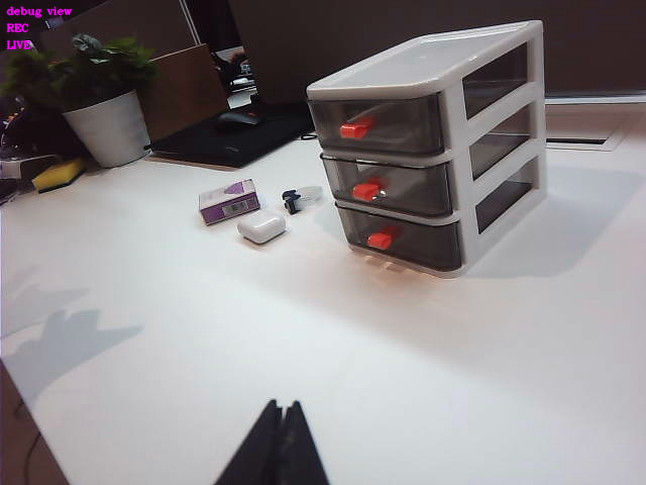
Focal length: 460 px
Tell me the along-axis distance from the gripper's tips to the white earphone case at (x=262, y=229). 0.370 m
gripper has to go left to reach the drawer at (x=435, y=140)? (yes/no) No
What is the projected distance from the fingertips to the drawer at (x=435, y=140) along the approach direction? 0.243 m
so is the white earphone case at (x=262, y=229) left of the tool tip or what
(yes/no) Yes
